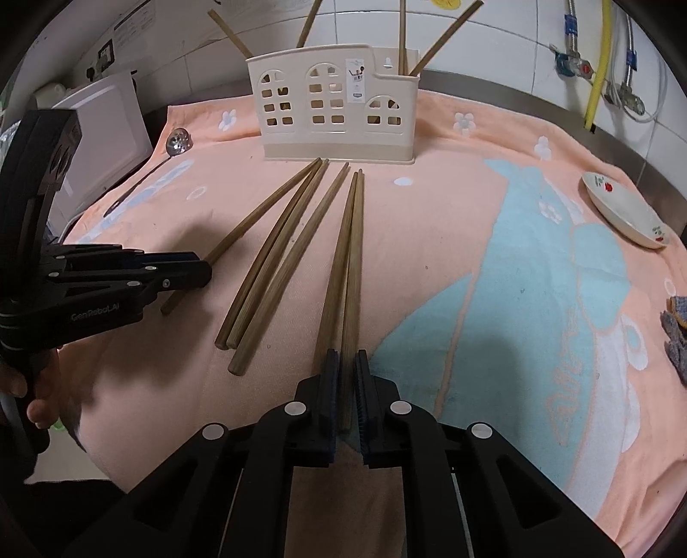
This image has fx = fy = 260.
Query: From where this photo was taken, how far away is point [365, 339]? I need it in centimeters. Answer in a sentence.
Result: In camera coordinates, point [365, 339] has a depth of 13.7 centimeters.
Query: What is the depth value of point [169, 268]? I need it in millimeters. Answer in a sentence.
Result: Relative to the camera, point [169, 268] sits at a depth of 138 millimeters.
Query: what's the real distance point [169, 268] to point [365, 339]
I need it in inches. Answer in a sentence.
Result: The 3D distance between point [169, 268] and point [365, 339] comes to 4.9 inches.
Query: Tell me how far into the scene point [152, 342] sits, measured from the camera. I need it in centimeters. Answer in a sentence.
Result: The z-distance from the camera to point [152, 342] is 13.8 centimeters.
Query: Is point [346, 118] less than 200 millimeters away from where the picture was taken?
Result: No
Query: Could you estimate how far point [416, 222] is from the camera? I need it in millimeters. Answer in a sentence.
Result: Point [416, 222] has a depth from the camera of 200 millimeters.
